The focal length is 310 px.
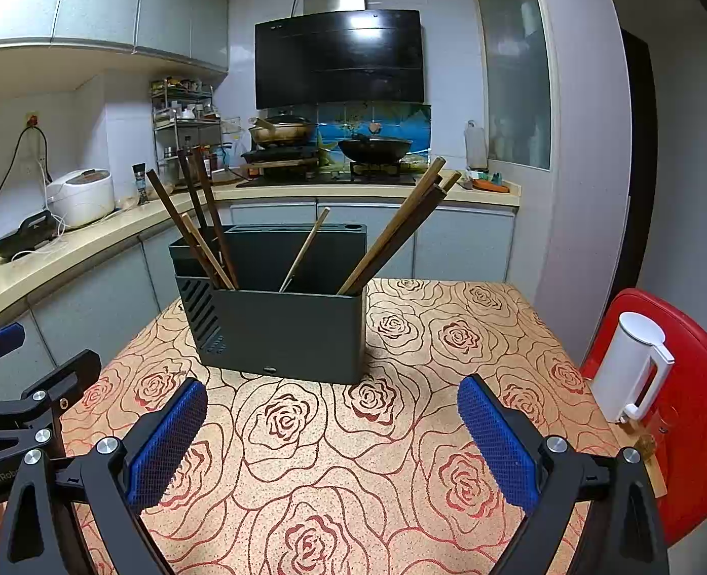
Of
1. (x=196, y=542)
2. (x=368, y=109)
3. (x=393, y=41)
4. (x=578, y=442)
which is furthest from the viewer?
(x=368, y=109)

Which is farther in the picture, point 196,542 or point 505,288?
point 505,288

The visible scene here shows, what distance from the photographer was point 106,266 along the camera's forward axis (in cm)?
65.0

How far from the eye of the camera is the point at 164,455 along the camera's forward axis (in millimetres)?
67

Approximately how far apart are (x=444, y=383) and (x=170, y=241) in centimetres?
97.3

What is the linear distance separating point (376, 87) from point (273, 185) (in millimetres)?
713

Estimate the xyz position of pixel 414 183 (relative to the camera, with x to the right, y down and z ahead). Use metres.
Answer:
(0.239, -0.398, 1.141)

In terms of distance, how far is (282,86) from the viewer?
4.304 ft

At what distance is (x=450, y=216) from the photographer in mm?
1075

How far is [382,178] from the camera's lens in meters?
1.238

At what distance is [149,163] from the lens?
1.165 metres

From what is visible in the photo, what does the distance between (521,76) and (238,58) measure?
4.820ft

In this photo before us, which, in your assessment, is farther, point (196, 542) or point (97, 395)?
point (97, 395)

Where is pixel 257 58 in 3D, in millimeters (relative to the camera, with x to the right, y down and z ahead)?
(-471, -1198, 1242)

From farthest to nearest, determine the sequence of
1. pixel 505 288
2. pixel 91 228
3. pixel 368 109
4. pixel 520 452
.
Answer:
pixel 368 109
pixel 91 228
pixel 505 288
pixel 520 452

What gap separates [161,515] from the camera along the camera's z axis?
17.1 cm

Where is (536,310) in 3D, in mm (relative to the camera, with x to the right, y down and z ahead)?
(594, 69, 882)

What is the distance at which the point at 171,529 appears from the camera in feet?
0.531

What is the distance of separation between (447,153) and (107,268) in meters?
1.562

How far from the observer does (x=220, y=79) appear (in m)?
1.401

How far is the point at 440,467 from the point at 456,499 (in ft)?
0.120

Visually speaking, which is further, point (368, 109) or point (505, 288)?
point (368, 109)

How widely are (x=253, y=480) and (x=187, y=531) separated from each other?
0.078 meters
